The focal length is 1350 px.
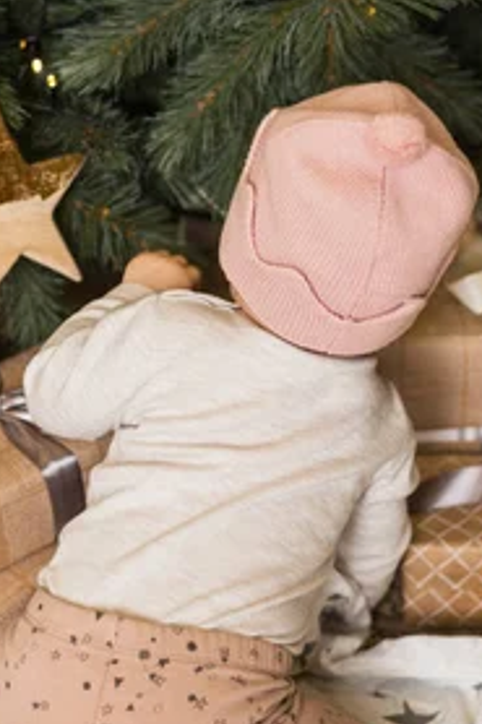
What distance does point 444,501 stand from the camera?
5.30 ft

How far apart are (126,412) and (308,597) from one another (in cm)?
25

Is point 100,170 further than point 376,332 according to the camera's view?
Yes

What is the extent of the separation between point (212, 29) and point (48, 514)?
57cm

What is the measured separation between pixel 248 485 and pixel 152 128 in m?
0.53

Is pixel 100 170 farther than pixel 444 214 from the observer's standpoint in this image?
Yes

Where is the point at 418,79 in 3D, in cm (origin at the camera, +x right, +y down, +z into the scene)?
(21, -33, 157)

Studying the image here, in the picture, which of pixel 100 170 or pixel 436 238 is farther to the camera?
pixel 100 170

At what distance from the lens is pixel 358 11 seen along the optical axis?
56.5 inches

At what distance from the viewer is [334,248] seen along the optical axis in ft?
3.89

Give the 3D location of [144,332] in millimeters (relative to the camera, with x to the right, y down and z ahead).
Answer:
(-93, -29, 1302)

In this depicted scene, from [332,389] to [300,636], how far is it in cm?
25

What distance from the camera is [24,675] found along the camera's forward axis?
1.27m

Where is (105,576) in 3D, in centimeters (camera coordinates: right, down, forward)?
(-13, 20, 127)

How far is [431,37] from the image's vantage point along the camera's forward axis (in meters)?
1.72

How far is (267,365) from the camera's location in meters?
1.26

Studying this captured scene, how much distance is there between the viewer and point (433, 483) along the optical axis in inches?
63.8

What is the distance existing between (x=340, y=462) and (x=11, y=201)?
0.48 meters

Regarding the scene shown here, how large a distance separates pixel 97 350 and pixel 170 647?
290 millimetres

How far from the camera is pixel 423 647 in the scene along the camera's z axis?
61.2 inches

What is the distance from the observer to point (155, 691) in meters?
1.23
